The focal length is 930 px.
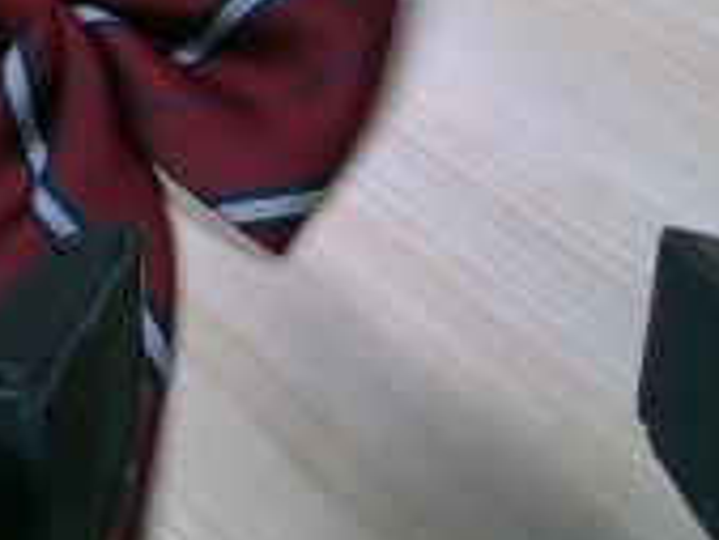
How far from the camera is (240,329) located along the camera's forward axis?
145 mm

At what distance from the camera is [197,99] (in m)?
0.152

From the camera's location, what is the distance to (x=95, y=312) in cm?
8.1

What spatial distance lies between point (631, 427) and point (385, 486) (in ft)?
0.116

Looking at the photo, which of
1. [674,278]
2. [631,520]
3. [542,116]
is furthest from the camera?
[542,116]

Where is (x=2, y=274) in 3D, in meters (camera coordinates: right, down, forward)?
(-0.059, 0.001, 0.150)

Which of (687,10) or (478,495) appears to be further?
(687,10)

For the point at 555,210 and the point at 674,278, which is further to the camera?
the point at 555,210

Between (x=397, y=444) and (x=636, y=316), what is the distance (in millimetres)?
39

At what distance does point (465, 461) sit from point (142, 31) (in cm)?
9.0

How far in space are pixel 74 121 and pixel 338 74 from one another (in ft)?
0.149

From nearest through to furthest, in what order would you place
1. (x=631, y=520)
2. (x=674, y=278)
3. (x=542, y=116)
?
(x=674, y=278) → (x=631, y=520) → (x=542, y=116)

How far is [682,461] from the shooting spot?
95 millimetres

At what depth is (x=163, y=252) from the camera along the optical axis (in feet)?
0.492

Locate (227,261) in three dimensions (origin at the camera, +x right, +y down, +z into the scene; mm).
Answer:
(-22, -2, 150)

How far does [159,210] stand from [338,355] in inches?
1.55

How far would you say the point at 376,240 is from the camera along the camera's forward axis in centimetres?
14.7

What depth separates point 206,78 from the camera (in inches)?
6.12

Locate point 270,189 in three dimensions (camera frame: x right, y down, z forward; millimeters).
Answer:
(-14, -13, 147)

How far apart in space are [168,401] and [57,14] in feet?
0.230

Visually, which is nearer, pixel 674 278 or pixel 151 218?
pixel 674 278

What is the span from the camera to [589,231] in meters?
0.143

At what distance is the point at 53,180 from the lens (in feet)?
0.504
